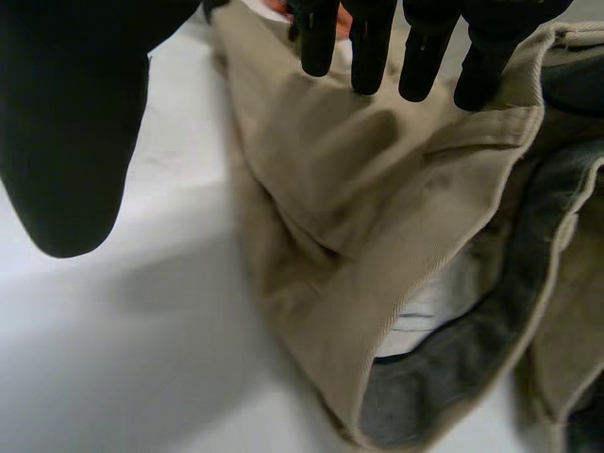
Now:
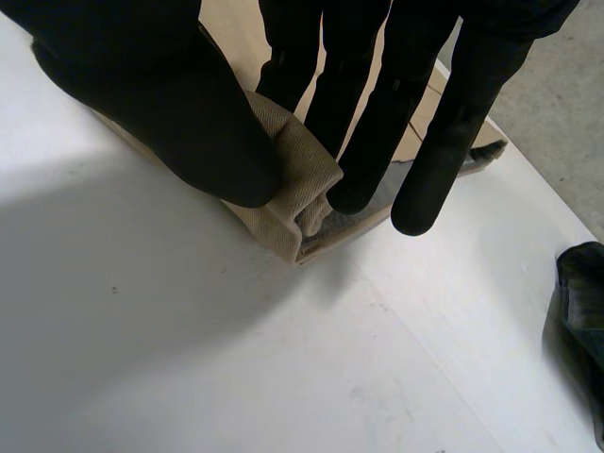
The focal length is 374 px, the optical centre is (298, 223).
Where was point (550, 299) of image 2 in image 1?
out of view
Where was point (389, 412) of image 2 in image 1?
out of view
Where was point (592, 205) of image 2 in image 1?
out of view
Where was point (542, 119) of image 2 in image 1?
out of view
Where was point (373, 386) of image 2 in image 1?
out of view
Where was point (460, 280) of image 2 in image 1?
out of view
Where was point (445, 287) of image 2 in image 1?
out of view
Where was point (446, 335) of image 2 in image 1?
out of view
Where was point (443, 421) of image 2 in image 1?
out of view
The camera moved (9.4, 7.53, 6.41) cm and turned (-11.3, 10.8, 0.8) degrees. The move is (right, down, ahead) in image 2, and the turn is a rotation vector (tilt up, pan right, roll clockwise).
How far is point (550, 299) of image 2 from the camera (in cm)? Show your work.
Same point in image 1: out of view, so can't triangulate
Depth ≈ 30.1 cm
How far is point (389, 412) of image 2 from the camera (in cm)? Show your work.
Same point in image 1: out of view, so can't triangulate
Depth ≈ 14.2 cm
